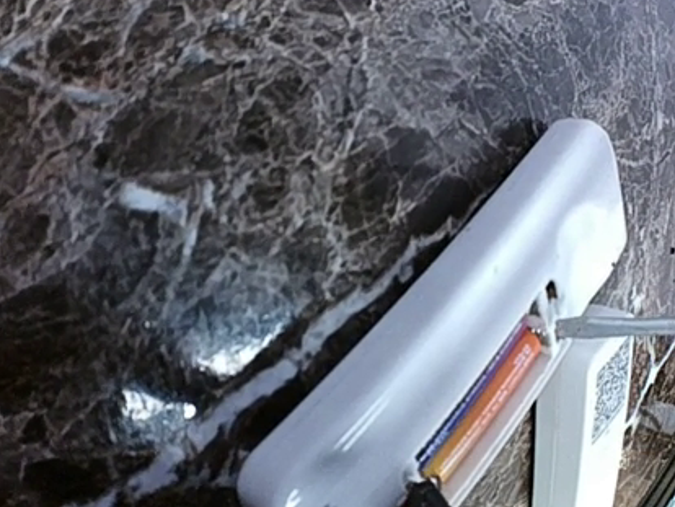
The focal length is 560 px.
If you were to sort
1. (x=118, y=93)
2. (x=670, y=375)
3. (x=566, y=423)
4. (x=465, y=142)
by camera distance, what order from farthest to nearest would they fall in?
1. (x=670, y=375)
2. (x=566, y=423)
3. (x=465, y=142)
4. (x=118, y=93)

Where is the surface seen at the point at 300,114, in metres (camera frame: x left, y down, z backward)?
(0.006, -0.024, -0.095)

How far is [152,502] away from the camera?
0.087 metres

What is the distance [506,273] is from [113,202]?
0.078 metres

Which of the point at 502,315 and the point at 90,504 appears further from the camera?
the point at 502,315

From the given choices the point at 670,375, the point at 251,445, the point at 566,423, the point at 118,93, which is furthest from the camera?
the point at 670,375

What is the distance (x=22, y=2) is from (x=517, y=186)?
106 mm

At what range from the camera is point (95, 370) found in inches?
3.06

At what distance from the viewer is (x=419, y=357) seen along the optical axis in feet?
0.330

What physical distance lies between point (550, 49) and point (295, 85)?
91 mm

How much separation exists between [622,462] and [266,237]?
254 mm

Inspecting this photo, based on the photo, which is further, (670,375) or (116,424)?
(670,375)

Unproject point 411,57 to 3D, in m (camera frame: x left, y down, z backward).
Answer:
(-0.016, -0.040, -0.110)

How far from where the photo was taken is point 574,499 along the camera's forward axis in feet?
0.526

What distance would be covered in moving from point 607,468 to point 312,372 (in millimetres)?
132

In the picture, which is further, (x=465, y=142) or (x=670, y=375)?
(x=670, y=375)

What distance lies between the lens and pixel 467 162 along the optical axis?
12.6 cm

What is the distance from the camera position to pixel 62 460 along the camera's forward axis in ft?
0.249

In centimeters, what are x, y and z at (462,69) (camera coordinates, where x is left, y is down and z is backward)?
(-2.9, -4.1, -12.1)

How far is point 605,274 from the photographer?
14.3cm

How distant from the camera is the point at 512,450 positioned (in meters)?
0.165

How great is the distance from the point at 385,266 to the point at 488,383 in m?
0.034

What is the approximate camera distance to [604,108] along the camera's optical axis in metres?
0.173
